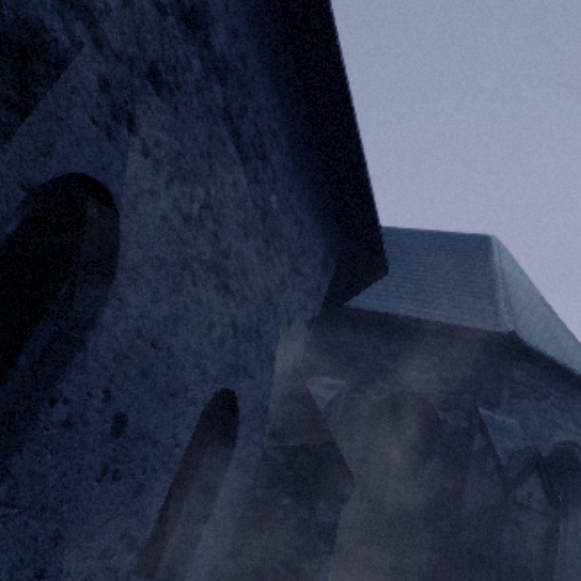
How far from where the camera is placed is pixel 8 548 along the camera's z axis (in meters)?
3.29

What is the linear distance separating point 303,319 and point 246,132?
2.90 metres

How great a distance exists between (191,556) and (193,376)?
1.90m

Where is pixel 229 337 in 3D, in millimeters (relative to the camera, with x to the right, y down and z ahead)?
(-644, 472, 5659)

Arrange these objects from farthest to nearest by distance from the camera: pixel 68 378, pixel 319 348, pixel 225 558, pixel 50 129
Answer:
1. pixel 319 348
2. pixel 225 558
3. pixel 68 378
4. pixel 50 129

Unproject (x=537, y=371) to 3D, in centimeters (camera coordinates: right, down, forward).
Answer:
(382, 129, 975)

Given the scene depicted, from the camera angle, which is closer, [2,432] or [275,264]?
[2,432]

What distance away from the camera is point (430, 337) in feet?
33.2

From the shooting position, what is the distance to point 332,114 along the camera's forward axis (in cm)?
659

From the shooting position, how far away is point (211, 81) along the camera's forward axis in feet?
15.6

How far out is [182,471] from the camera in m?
5.56

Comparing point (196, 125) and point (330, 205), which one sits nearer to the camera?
point (196, 125)

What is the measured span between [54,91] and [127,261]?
1.29m

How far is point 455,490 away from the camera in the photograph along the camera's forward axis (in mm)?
8741

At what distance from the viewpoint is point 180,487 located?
18.3 feet

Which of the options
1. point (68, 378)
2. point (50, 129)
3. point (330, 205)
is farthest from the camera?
point (330, 205)

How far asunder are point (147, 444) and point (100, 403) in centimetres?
78

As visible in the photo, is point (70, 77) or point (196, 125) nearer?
point (70, 77)

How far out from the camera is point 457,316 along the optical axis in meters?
10.4

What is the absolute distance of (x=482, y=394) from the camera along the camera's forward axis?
9525 millimetres

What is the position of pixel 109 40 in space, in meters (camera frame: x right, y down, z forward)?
(-1.19, -1.63, 3.56)

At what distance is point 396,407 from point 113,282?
6.92m

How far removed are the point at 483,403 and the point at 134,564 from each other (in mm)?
6428
